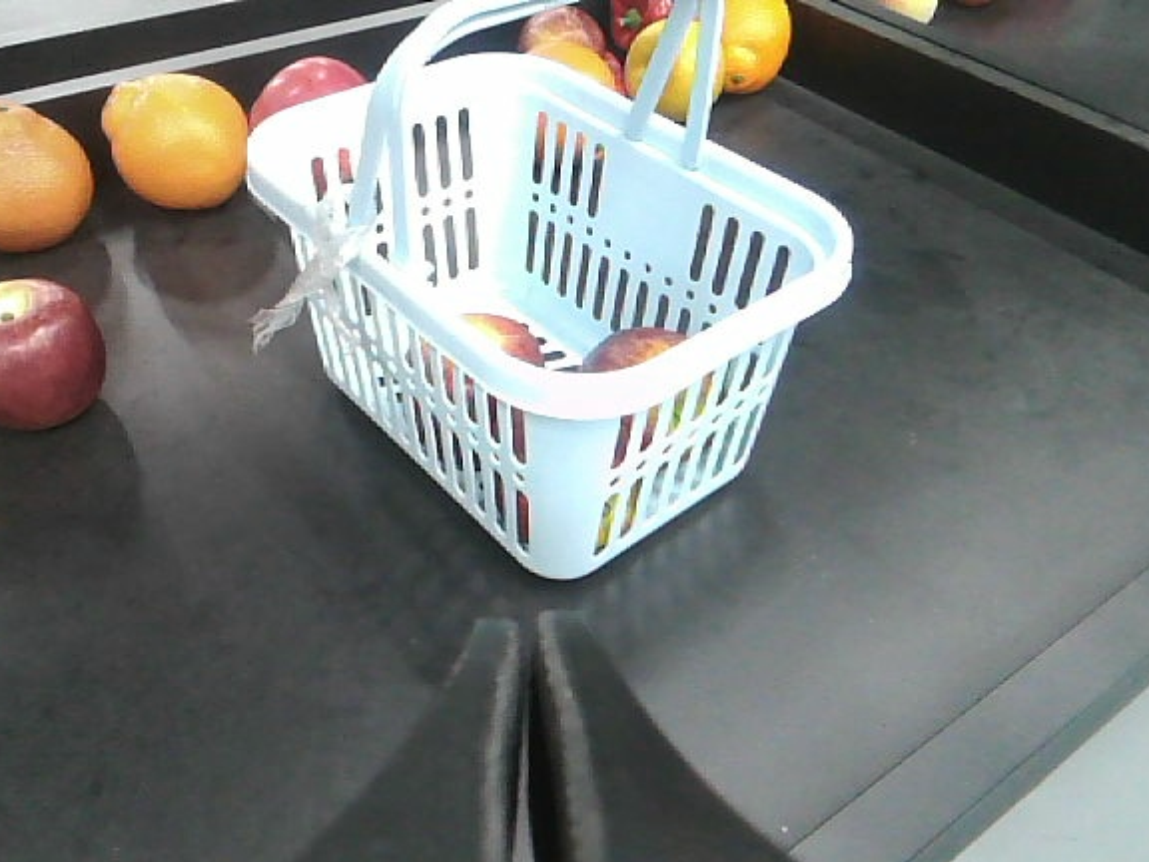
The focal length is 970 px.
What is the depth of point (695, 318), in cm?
53.0
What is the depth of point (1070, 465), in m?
0.545
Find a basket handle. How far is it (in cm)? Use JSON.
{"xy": [423, 40], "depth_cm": 35.4}
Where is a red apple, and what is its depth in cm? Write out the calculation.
Location: (308, 78)
Edge pixels: (254, 102), (349, 64)
Size in pixels = √((349 − 254)² + (102 − 64)²) = 102 px
Real size ≈ 7.2 cm
Depth = focal length × real size / size in pixels = 970 × 7.2 / 102 = 68.5 cm
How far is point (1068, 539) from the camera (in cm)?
50.7
